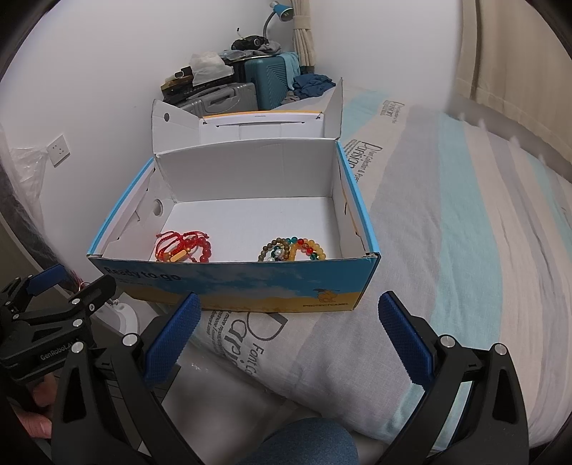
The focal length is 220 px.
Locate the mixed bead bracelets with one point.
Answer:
[293, 248]

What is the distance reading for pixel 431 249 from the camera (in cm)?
31.8

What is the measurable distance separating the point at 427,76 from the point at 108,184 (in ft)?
5.444

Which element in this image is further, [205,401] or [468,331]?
[205,401]

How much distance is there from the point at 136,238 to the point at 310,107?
2.957ft

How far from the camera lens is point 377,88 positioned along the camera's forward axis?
1.014m

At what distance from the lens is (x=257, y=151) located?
13.74 inches

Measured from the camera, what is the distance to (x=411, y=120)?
0.793m

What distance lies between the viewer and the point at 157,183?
1.160 feet

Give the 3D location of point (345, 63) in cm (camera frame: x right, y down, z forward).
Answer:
(31.4, -100.6, 99.4)

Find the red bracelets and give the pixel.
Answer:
(184, 246)

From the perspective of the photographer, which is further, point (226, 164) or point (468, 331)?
point (226, 164)

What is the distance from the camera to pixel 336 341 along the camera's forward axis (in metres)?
0.238

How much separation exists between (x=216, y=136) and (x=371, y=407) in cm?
66.1

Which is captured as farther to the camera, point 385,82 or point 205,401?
point 385,82

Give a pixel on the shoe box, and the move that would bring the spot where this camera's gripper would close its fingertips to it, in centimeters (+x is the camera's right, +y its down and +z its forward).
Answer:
(250,286), offset (-4.3, 1.6, 8.1)

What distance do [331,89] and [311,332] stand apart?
4.049ft

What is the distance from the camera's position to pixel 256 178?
38.7 cm

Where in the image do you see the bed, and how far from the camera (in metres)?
(464, 250), 0.310 metres

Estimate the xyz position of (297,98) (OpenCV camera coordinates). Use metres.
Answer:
(0.026, -0.723, 1.032)

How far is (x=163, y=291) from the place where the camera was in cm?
23.4
